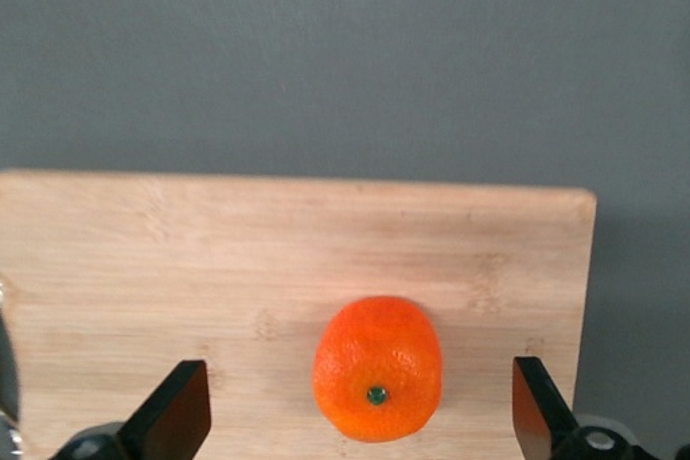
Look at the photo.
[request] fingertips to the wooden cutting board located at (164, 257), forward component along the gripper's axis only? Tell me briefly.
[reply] 12.5 cm or so.
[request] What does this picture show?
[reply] An orange citrus fruit sits on a light wooden board on a grey surface, with two dark gripper fingers at the bottom of the view.
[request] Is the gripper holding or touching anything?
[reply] No, the gripper's fingers are open and not holding anything.
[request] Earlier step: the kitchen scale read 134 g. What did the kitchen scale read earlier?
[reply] The kitchen scale read 134 g.
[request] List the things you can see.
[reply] Orange fruit, wooden board, gripper fingers, grey surface, part of a shiny object
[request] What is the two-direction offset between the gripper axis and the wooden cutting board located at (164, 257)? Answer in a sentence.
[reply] 11.8 cm left and 1.7 cm up should do it.
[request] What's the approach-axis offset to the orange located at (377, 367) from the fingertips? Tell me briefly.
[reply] 8.1 cm.
